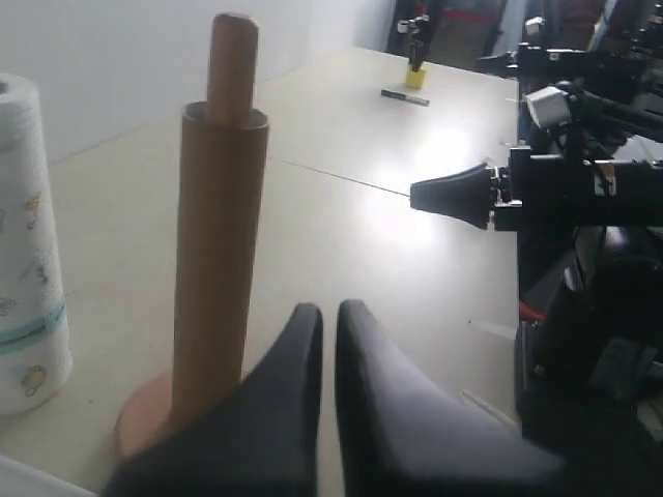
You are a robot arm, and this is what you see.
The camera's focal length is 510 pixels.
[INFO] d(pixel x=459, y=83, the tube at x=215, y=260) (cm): 156.8
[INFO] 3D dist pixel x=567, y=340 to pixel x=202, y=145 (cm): 38.0
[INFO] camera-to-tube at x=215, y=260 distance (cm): 30.2
